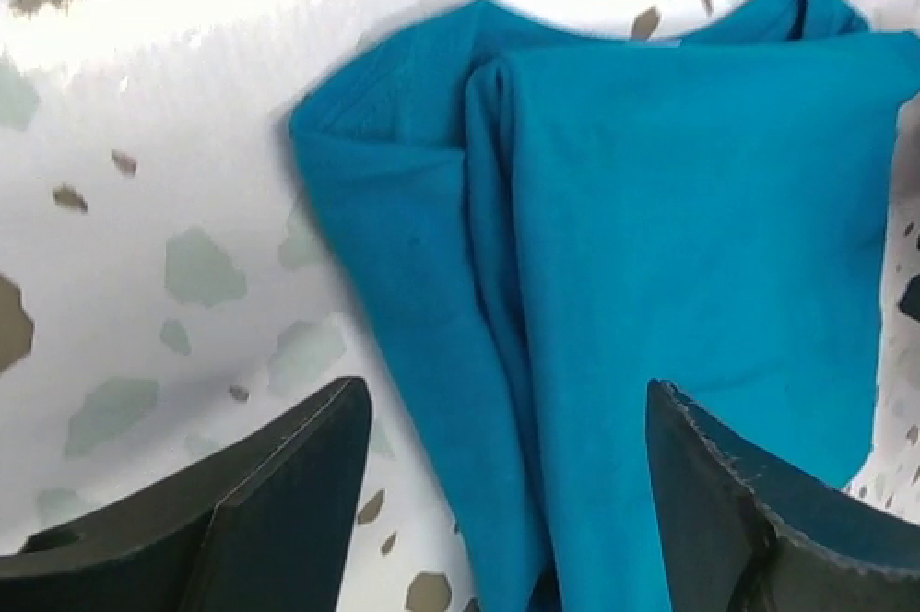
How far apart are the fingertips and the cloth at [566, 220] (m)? I estimate 0.050 m.
